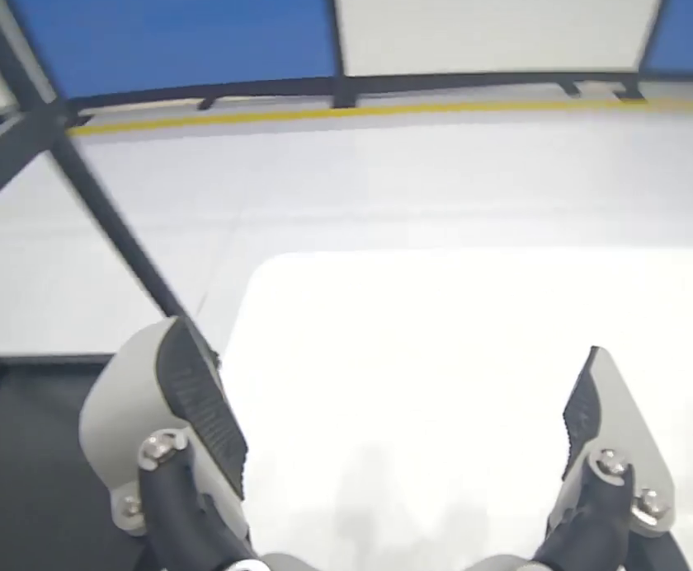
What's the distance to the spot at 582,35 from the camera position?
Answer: As far as I can tell, the spot at 582,35 is 1.89 m from the camera.
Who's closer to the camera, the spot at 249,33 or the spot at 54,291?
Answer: In the depth comparison of the spot at 249,33 and the spot at 54,291, the closer one is the spot at 54,291.
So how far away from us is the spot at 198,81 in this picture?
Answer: The spot at 198,81 has a depth from the camera of 2.23 m.
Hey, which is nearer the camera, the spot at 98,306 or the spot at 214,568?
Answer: Between the spot at 98,306 and the spot at 214,568, the one closer to the camera is the spot at 214,568.
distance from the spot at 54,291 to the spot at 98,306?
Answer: Between the spot at 54,291 and the spot at 98,306, the distance is 0.20 m.
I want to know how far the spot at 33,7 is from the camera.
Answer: From the lens, the spot at 33,7 is about 2.03 m away.
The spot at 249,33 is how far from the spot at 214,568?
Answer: The direct distance between the spot at 214,568 and the spot at 249,33 works out to 2.39 m.
